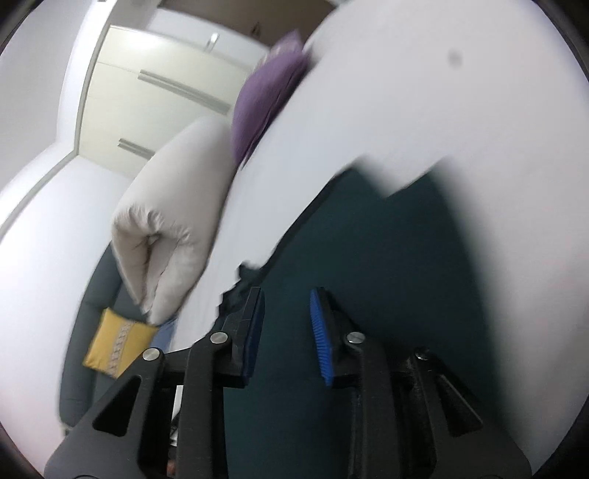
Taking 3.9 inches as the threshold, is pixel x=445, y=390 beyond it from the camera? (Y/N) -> N
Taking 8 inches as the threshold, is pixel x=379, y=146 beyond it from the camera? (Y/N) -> N
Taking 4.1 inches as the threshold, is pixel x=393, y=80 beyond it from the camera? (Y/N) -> Y
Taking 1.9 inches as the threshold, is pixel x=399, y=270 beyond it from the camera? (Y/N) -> Y
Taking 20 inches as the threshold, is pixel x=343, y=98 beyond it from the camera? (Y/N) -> N
